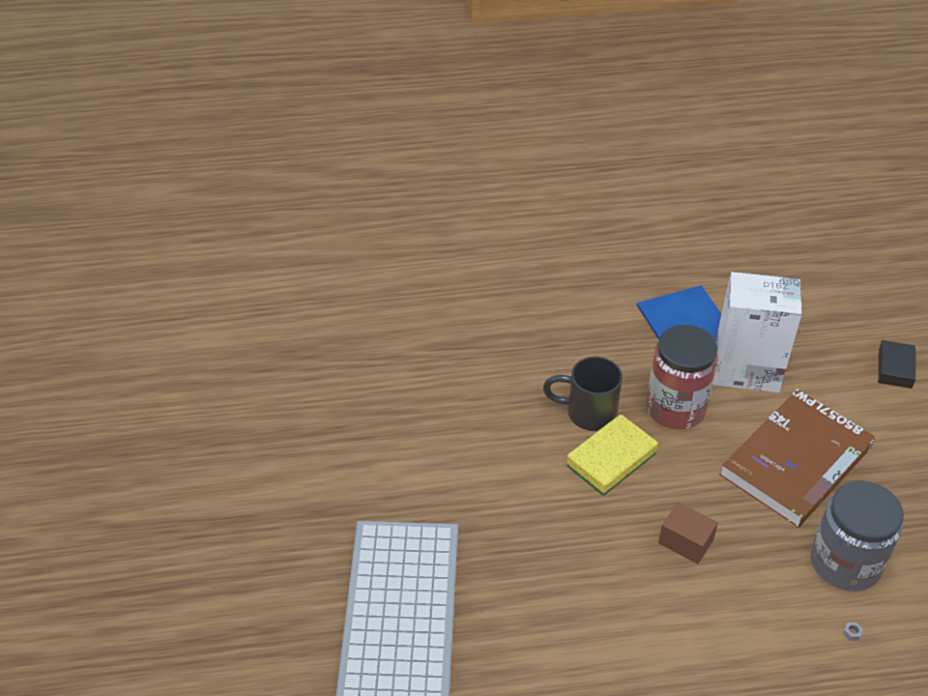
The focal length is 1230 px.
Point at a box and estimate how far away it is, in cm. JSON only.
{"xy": [896, 364], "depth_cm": 175.1}
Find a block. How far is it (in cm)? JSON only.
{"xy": [687, 533], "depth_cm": 153.5}
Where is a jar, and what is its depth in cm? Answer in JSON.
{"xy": [856, 536], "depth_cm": 144.6}
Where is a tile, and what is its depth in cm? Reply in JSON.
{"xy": [681, 311], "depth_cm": 184.5}
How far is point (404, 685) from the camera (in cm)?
142.1
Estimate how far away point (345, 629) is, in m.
1.474
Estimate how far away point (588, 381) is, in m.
1.721
